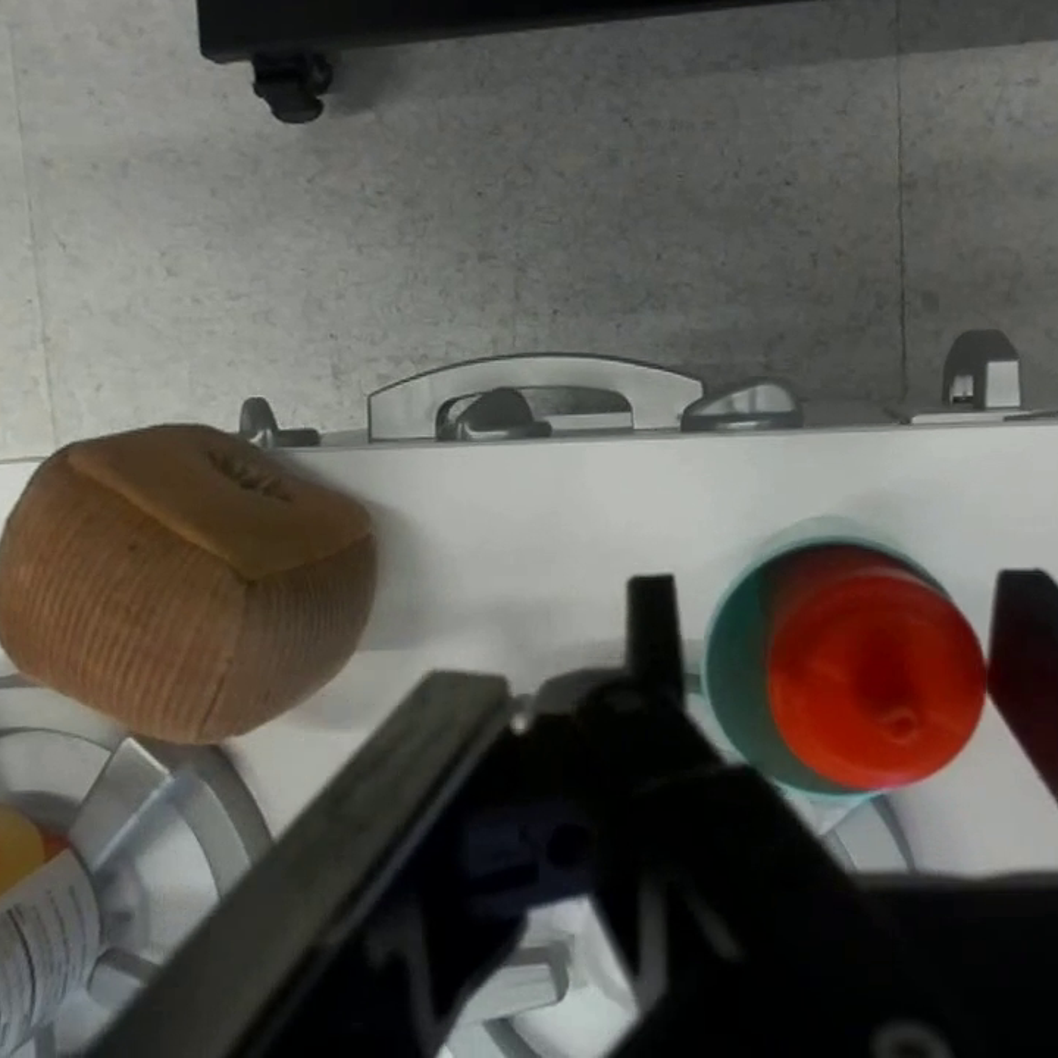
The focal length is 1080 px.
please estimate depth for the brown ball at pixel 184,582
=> Maybe 21.5 centimeters.
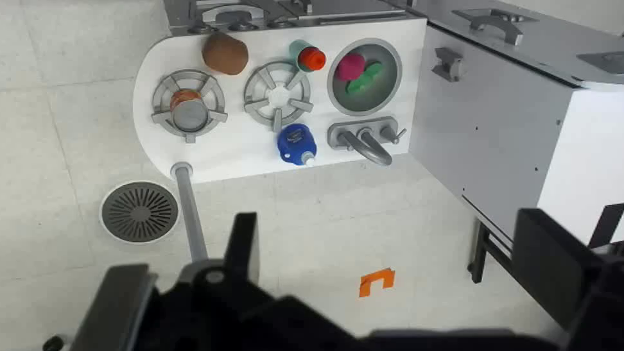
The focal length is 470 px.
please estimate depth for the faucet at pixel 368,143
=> Maybe 99.4 centimeters.
